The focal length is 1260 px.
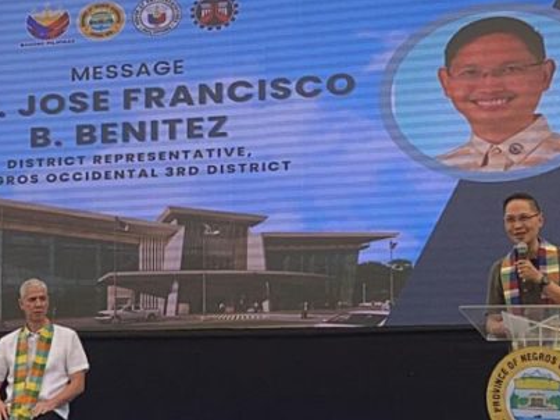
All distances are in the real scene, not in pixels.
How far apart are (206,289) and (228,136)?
81cm

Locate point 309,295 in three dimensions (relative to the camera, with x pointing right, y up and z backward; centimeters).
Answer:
(15, -43, -639)

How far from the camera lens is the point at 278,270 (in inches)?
253

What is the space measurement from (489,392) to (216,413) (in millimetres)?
2753

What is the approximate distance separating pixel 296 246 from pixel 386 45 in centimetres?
112

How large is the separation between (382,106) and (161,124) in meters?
1.21

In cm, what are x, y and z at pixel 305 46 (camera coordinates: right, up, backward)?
(13, 85, -655)

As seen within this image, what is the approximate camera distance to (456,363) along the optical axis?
5950 millimetres

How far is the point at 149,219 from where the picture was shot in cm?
668

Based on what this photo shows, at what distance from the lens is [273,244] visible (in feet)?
21.2

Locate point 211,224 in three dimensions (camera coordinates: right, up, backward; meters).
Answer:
(-0.36, -0.08, -6.58)

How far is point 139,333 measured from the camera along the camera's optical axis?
6.37 metres

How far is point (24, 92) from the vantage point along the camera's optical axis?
6.95 metres

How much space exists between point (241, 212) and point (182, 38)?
1.02m

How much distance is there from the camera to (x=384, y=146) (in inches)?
251

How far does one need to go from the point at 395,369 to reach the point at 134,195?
1723mm

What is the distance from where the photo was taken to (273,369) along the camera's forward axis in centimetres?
621

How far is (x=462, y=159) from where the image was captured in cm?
625
